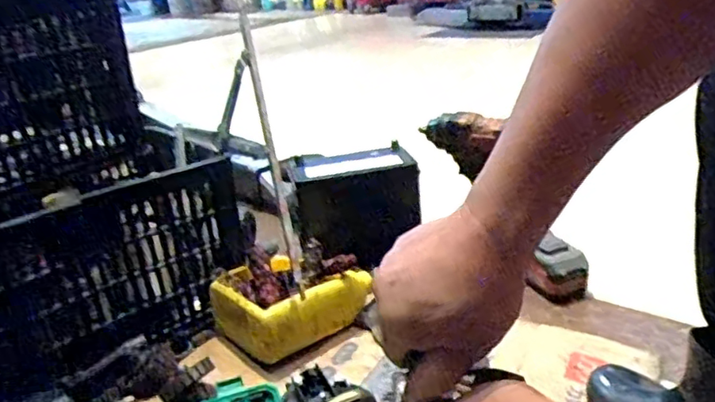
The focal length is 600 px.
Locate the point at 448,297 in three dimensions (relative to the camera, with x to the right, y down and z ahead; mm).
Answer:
(49, 53, 326)

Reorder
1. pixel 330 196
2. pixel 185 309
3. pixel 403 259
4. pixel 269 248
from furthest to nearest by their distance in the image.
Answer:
pixel 269 248 > pixel 330 196 > pixel 185 309 > pixel 403 259

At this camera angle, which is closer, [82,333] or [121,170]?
[82,333]

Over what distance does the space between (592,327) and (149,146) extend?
0.800 m

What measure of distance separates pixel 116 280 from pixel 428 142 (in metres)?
0.588

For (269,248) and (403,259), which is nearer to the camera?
(403,259)

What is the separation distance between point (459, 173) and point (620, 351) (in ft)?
1.371

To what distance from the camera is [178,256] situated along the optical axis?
39.60 inches

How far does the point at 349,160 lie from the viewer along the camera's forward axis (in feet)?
3.785

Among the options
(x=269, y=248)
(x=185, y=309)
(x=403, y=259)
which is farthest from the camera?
(x=269, y=248)

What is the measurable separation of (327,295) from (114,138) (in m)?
0.453

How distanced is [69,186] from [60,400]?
34.0cm

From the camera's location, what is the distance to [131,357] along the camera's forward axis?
86.7 centimetres

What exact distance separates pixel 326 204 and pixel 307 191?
4.6 cm

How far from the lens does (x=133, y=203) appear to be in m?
0.937

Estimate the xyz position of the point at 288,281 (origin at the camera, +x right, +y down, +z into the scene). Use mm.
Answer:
(-111, 128, 956)

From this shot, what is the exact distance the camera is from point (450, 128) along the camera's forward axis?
107.7 centimetres

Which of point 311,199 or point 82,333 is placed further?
point 311,199

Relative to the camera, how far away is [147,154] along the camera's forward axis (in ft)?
3.472

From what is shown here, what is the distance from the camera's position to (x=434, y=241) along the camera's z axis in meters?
0.351

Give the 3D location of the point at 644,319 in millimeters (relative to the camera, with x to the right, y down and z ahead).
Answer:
(456, 188, 950)

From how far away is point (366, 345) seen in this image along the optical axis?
0.925 metres

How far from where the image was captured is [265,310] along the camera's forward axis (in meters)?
0.882
